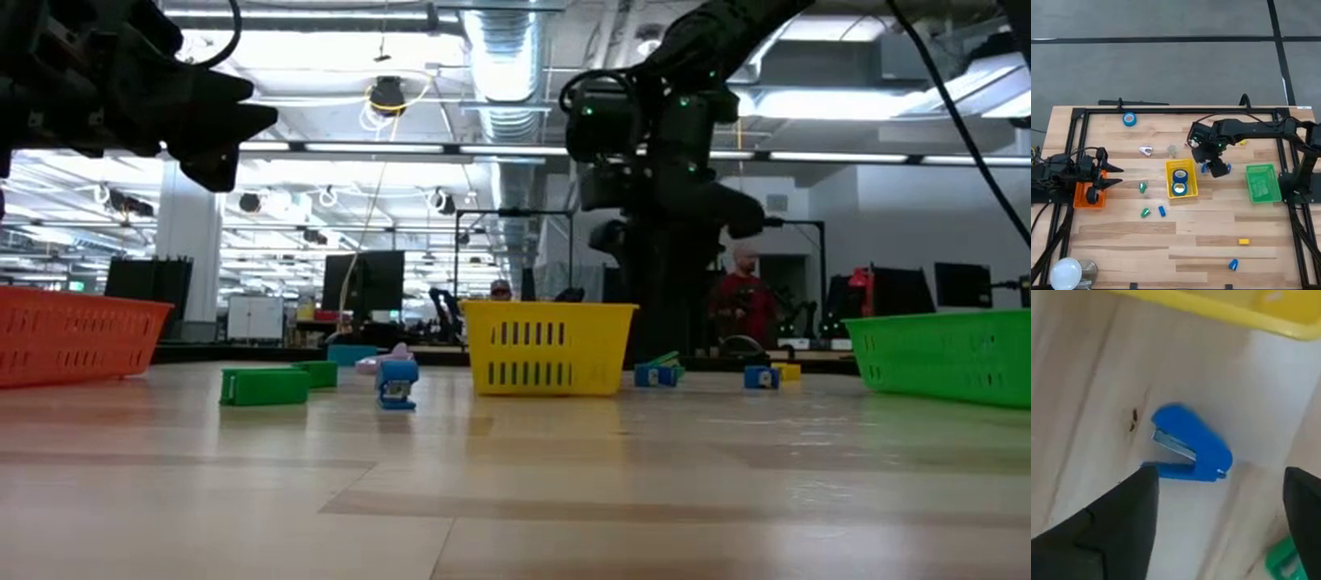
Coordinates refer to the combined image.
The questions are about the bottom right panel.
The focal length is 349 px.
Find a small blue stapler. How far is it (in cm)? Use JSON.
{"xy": [1191, 444], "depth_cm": 14.7}
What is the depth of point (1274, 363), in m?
0.16
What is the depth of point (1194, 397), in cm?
15.8
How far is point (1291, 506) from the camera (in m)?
0.10
